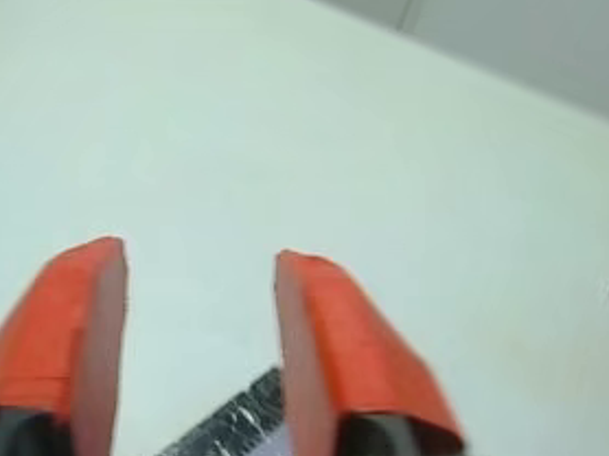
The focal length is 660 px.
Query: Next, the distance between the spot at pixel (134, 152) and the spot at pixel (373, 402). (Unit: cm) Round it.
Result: 38 centimetres
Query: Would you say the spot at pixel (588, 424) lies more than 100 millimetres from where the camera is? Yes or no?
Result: yes
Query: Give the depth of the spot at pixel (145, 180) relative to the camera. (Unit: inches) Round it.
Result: 16 inches
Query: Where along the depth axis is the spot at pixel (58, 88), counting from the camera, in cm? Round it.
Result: 50 centimetres
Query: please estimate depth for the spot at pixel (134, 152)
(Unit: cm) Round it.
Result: 43 centimetres
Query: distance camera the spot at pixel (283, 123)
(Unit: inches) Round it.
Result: 22 inches
